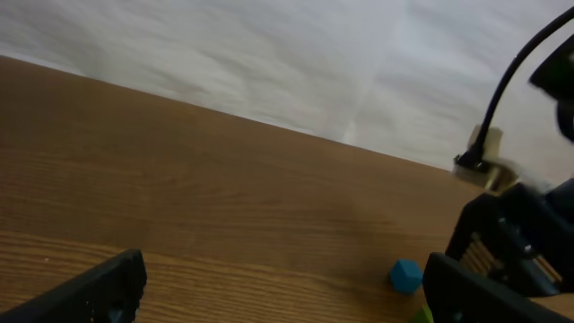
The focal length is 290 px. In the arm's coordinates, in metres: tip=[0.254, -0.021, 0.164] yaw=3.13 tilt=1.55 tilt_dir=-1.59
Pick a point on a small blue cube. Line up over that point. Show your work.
Small blue cube: pixel (405, 274)
Where the gripper would land: below the picture
Gap right in the picture ≈ 0.187 m
Gap up in the picture ≈ 0.175 m
Picture right, in the arm's axes = (cos(yaw), sin(yaw)) = (cos(3.13), sin(3.13)) = (-1.000, 0.012)
Picture up, in the arm's axes = (-sin(yaw), cos(yaw)) = (-0.012, -1.000)
Move = gap right * picture right + gap up * picture up = 0.187 * (-1.000, 0.012) + 0.175 * (-0.012, -1.000) = (-0.189, -0.173) m
Target = tip + move = (0.254, -0.021) + (-0.189, -0.173) = (0.065, -0.194) m
Distance to move = sqrt((-0.189)^2 + (-0.173)^2) = 0.256 m
Lined up to begin with (within 0.02 m)? 0.256 >= 0.02, so no
